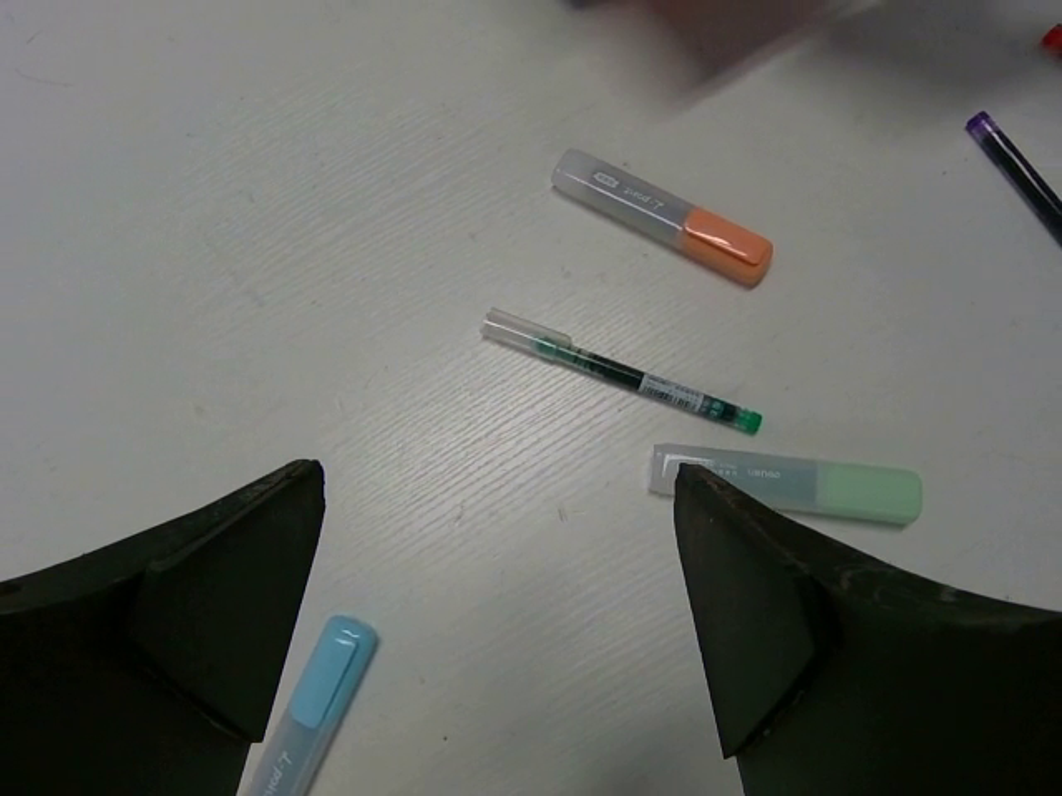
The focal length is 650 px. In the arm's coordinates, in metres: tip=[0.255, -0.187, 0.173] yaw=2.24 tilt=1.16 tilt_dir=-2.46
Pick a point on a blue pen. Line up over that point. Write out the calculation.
Blue pen: at (329, 680)
Going straight down, the gripper lands at: (521, 533)
Offset right in the picture ≈ -0.084 m
Offset up in the picture ≈ -0.065 m
Picture right, in the arm's axes = (cos(yaw), sin(yaw)) = (cos(2.24), sin(2.24)) = (-0.620, 0.784)
Picture up, in the arm's axes = (-sin(yaw), cos(yaw)) = (-0.784, -0.620)
Move = offset right · picture right + offset up · picture up = -0.084 · (-0.620, 0.784) + (-0.065) · (-0.784, -0.620) = (0.103, -0.026) m
Goal = tip + move = (0.255, -0.187) + (0.103, -0.026) = (0.358, -0.213) m
Distance to move = √(0.103² + (-0.026)²) = 0.106 m
Lined up before the move (within 0.02 m)? 0.106 ≥ 0.02, so no
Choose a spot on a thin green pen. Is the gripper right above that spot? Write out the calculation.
Thin green pen: at (503, 327)
Going straight down, the gripper lands at: (521, 533)
Offset right in the picture ≈ -0.009 m
Offset up in the picture ≈ 0.101 m
Picture right, in the arm's axes = (cos(yaw), sin(yaw)) = (cos(2.24), sin(2.24)) = (-0.620, 0.784)
Picture up, in the arm's axes = (-sin(yaw), cos(yaw)) = (-0.784, -0.620)
Move = offset right · picture right + offset up · picture up = -0.009 · (-0.620, 0.784) + 0.101 · (-0.784, -0.620) = (-0.074, -0.070) m
Goal = tip + move = (0.255, -0.187) + (-0.074, -0.070) = (0.181, -0.257) m
Distance to move = √((-0.074)² + (-0.070)²) = 0.102 m
Lined up (within 0.02 m)? 0.102 ≥ 0.02, so no
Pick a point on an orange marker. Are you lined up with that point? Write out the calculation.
Orange marker: at (714, 241)
Going straight down, the gripper lands at: (521, 533)
Offset right in the picture ≈ 0.095 m
Offset up in the picture ≈ 0.139 m
Picture right, in the arm's axes = (cos(yaw), sin(yaw)) = (cos(2.24), sin(2.24)) = (-0.620, 0.784)
Picture up, in the arm's axes = (-sin(yaw), cos(yaw)) = (-0.784, -0.620)
Move = offset right · picture right + offset up · picture up = 0.095 · (-0.620, 0.784) + 0.139 · (-0.784, -0.620) = (-0.168, -0.012) m
Goal = tip + move = (0.255, -0.187) + (-0.168, -0.012) = (0.087, -0.199) m
Distance to move = √((-0.168)² + (-0.012)²) = 0.168 m
Lined up (within 0.02 m)? 0.168 ≥ 0.02, so no
